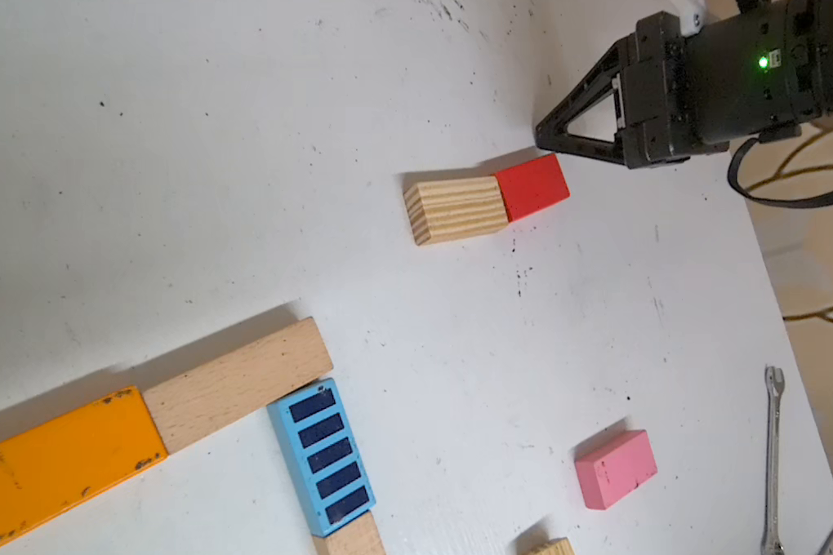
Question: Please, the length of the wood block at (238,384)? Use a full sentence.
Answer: Lengthwise, the wood block at (238,384) comes in at around 7.3 centimetres.

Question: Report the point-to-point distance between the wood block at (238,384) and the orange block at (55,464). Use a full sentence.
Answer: From the wood block at (238,384) to the orange block at (55,464) it is 6.5 centimetres.

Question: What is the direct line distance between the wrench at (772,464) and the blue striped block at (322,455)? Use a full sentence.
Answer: The distance of the wrench at (772,464) from the blue striped block at (322,455) is about 42.7 centimetres.

